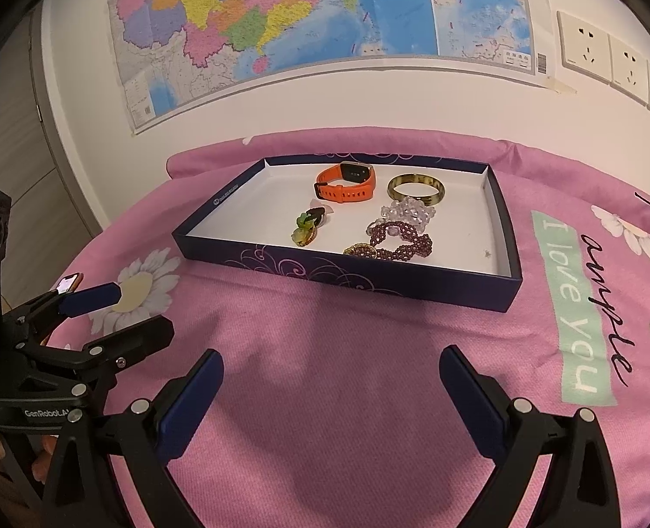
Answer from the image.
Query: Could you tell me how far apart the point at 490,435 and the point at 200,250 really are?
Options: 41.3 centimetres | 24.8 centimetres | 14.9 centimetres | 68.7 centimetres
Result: 24.8 centimetres
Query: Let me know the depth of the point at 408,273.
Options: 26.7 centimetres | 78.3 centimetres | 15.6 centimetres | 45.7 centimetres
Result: 15.6 centimetres
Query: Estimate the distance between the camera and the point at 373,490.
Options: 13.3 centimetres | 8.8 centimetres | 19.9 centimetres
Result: 8.8 centimetres
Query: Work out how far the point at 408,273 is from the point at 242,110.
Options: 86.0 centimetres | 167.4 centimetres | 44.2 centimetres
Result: 44.2 centimetres
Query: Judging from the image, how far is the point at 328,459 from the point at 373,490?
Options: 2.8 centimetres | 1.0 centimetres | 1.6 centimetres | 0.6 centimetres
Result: 2.8 centimetres
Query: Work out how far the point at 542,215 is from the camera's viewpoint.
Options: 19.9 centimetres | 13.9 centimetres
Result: 19.9 centimetres
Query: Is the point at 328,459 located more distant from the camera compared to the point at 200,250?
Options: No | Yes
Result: No
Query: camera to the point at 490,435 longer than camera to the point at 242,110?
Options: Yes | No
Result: No
